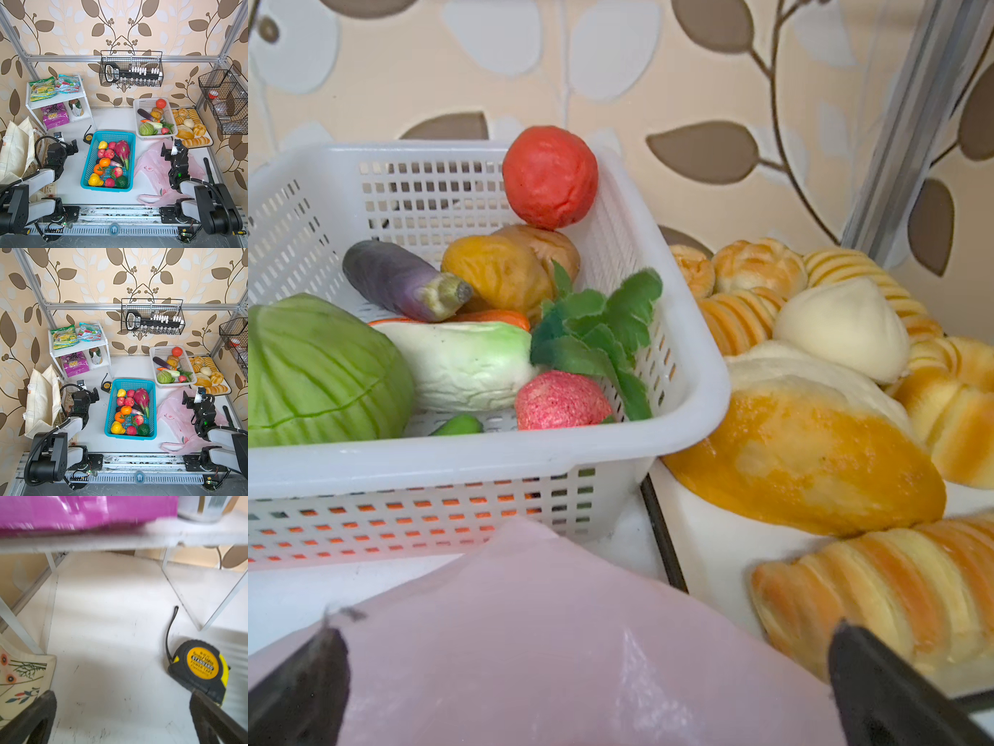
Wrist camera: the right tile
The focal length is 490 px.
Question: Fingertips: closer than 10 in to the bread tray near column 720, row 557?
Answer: Yes.

